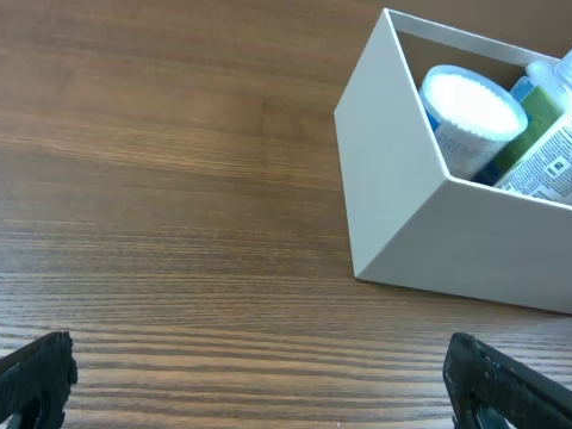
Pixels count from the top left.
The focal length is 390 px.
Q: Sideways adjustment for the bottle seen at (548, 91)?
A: 21.6 cm right
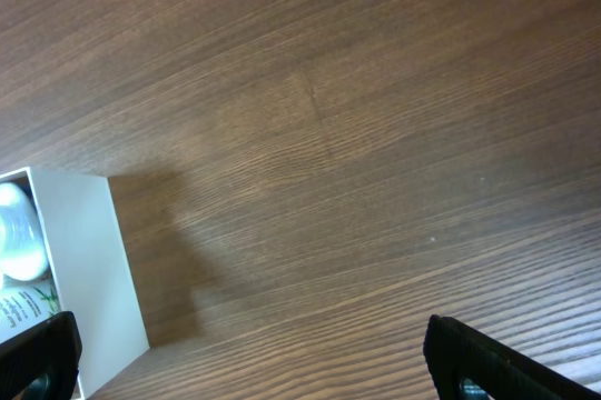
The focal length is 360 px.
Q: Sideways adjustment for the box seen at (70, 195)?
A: 16.9 cm left
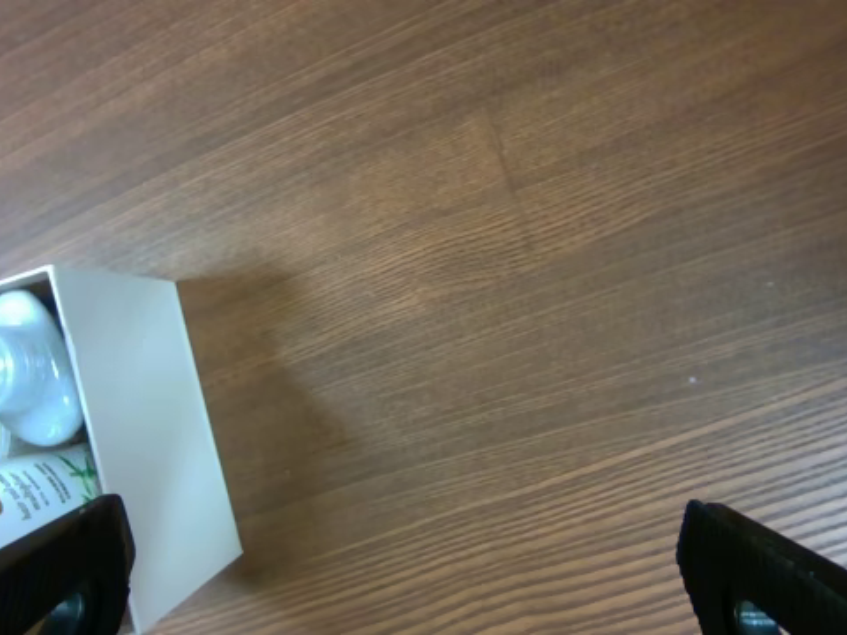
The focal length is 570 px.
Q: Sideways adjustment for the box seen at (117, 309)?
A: 16.9 cm left
